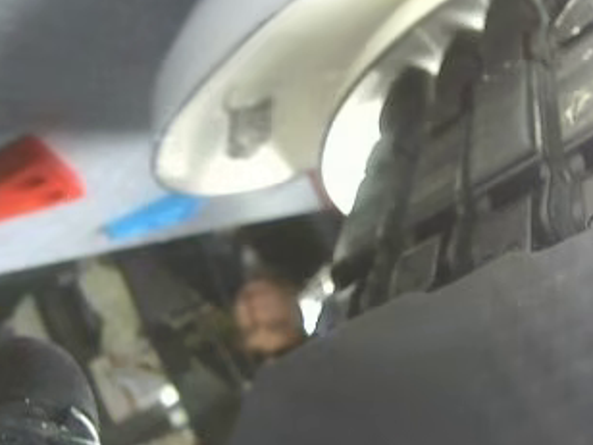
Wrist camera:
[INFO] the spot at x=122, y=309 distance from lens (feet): 7.2
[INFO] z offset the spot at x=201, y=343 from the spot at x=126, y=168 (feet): 6.4
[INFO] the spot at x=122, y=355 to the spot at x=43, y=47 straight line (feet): 7.2
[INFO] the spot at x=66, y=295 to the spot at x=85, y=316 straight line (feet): 0.3
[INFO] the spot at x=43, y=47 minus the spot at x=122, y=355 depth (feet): -6.8
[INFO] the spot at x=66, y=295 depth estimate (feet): 7.2
